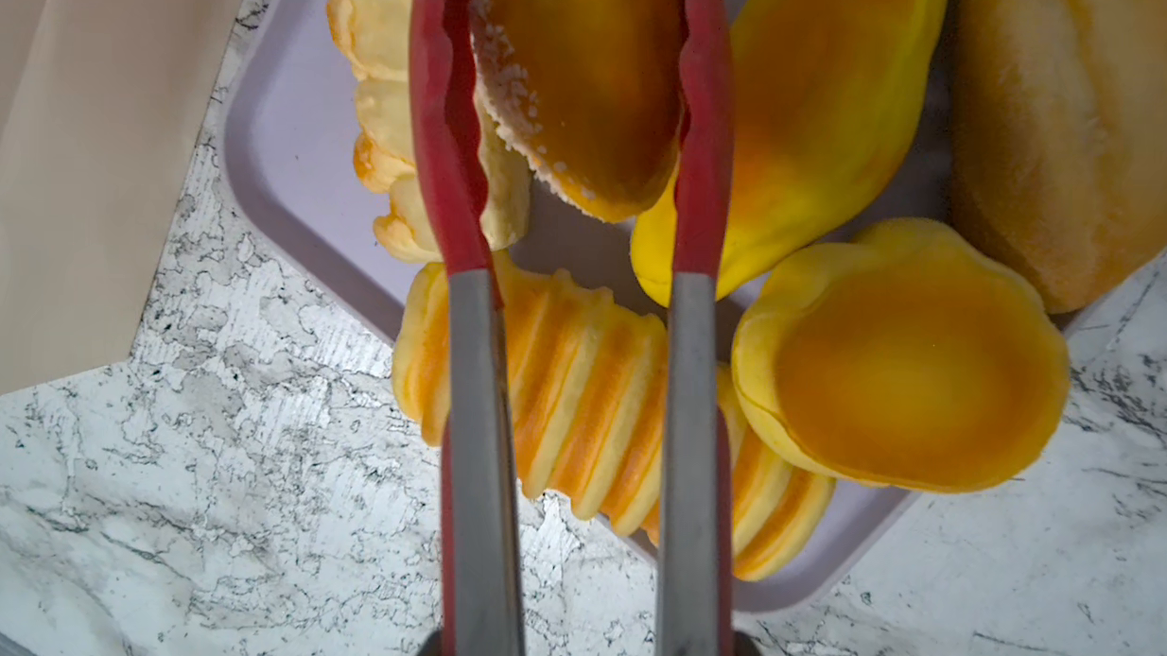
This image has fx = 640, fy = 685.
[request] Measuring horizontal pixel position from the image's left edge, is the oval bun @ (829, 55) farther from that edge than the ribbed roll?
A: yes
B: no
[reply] A
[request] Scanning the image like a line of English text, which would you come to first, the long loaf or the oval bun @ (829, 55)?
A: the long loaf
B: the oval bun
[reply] B
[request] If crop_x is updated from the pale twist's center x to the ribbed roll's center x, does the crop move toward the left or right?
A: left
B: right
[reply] B
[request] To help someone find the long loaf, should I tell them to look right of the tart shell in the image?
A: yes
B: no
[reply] A
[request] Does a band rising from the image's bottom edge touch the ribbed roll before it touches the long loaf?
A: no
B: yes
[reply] B
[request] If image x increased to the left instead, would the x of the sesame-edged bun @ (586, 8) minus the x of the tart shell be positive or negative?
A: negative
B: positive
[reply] B
